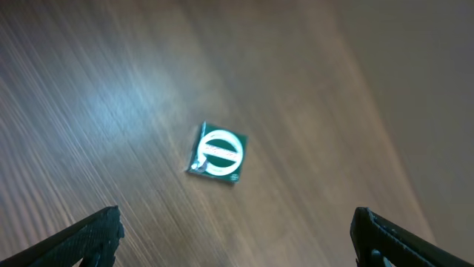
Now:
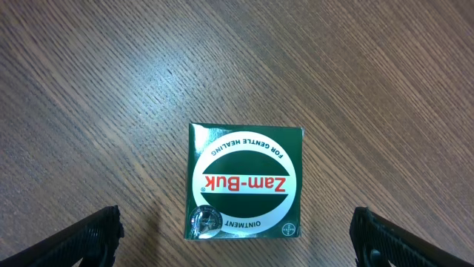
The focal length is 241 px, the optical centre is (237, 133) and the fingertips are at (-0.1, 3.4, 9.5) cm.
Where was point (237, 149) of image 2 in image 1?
[219, 138]
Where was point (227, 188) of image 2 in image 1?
[212, 152]
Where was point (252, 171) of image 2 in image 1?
[224, 148]
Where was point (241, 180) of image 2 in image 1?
[218, 150]
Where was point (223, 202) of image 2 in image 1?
[209, 158]
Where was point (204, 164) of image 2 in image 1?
[206, 140]
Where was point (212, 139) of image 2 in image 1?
[211, 130]
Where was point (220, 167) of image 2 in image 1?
[212, 142]
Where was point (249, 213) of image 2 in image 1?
[219, 165]
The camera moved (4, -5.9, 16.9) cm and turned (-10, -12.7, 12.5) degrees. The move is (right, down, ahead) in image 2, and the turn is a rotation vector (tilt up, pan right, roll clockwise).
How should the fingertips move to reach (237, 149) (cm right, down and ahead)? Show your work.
In image 1: (219, 138)
Lens distortion: small
Without the rotation = (219, 138) rotated by (10, 12.7, -12.5) degrees = (269, 94)
Disparity in y = 94 - 149 = -55 px
Pixels from centre = 94 - 133 = -39 px
Depth = (focal length · move down - pixels from centre · move ahead) / disparity = (241 · (-5.9) - (-39) · 16.9) / (-55) = (-1421.9 - (-659.1)) / (-55) = -762.8 / (-55) = 13.9 cm
Right of the camera = (x - centre x) · depth / focal length = (237 - 237) · 13.9 / 241 = 0.0 cm
Down from the camera = (y - centre y) · depth / focal length = (149 - 133) · 13.9 / 241 = 0.9 cm
Offset = (right, down, depth) - fingertips = (0.0, 0.9, 13.9) - (-0.1, 3.4, 9.5) = (0.1, -2.5, 4.4) cm
Is that point where the fingertips would close? no
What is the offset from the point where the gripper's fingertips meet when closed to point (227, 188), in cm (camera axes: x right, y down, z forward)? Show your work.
In image 1: (212, 152)
Lens distortion: small
Without the rotation = (212, 152) rotated by (10, 12.7, -12.5) degrees = (265, 109)
Disparity in y = 109 - 188 = -79 px
Pixels from centre = 109 - 133 = -24 px
Depth = (focal length · move down - pixels from centre · move ahead) / disparity = (241 · (-5.9) - (-24) · 16.9) / (-79) = (-1421.9 - (-405.6)) / (-79) = -1016.3 / (-79) = 12.9 cm
Right of the camera = (x - centre x) · depth / focal length = (227 - 237) · 12.9 / 241 = -0.5 cm
Down from the camera = (y - centre y) · depth / focal length = (188 - 133) · 12.9 / 241 = 2.9 cm
Offset = (right, down, depth) - fingertips = (-0.5, 2.9, 12.9) - (-0.1, 3.4, 9.5) = (-0.4, -0.5, 3.4) cm
Is that point where the fingertips would close? no
